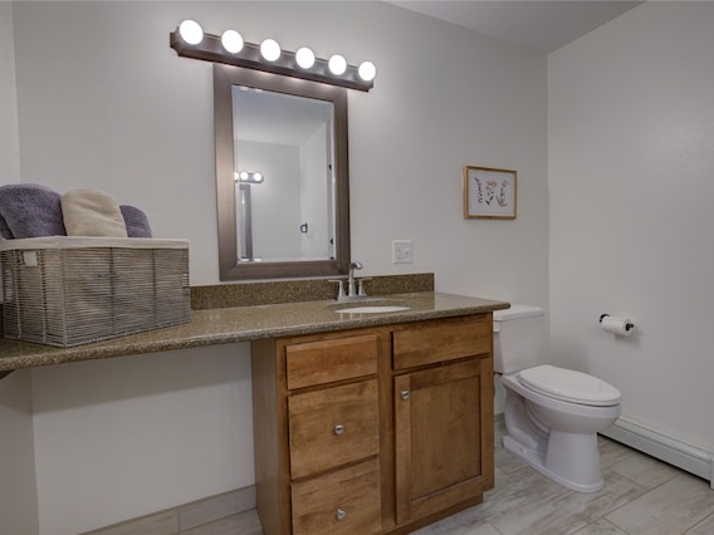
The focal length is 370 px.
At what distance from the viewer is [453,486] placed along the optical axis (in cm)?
141

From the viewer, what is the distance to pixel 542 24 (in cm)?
199

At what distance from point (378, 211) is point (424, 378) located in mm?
841

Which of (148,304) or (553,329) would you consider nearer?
(148,304)

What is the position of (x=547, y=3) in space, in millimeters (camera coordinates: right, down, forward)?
(955, -1323, 1821)

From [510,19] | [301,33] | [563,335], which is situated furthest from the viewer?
[563,335]

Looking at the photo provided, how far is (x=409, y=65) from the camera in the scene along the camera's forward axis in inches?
73.8

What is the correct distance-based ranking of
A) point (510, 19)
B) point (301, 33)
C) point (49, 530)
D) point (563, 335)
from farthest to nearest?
point (563, 335) → point (510, 19) → point (301, 33) → point (49, 530)

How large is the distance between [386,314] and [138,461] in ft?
3.53

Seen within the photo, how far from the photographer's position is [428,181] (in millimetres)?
1933

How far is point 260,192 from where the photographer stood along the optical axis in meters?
1.58

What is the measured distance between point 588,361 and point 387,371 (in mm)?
1565

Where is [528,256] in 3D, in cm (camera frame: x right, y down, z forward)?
(108, -7, 229)

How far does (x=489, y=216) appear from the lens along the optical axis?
211 cm

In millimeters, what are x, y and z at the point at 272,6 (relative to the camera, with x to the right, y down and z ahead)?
(-353, -1093, 1563)

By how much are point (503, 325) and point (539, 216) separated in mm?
916

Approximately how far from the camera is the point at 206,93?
147cm

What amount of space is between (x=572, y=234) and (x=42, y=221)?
248 cm

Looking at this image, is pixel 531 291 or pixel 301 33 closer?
pixel 301 33

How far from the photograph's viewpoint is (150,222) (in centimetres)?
140

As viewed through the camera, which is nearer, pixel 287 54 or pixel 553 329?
pixel 287 54

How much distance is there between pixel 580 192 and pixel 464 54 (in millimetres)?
1051

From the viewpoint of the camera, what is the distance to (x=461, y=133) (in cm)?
203
